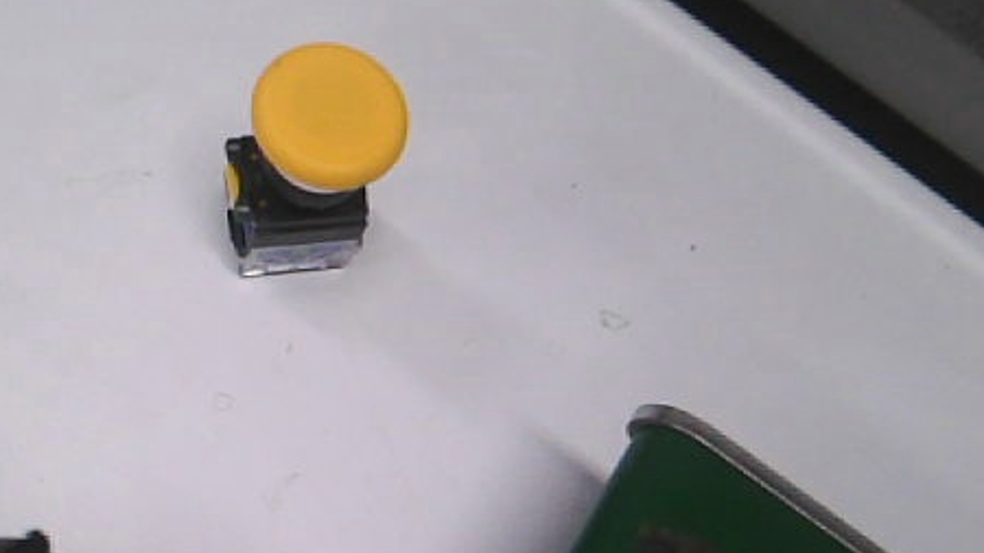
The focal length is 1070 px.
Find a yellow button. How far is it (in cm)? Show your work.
Pixel: (329, 108)
Edges: (274, 62), (384, 172)
Apparent size = sqrt((384 - 274)^2 + (172 - 62)^2) = 156 px
Physical size ≈ 3.7 cm
Depth = focal length * physical size / apparent size = 1070 * 3.7 / 156 = 25.4 cm
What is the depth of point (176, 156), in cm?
32.4
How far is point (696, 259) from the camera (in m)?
0.35
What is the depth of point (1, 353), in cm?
29.6
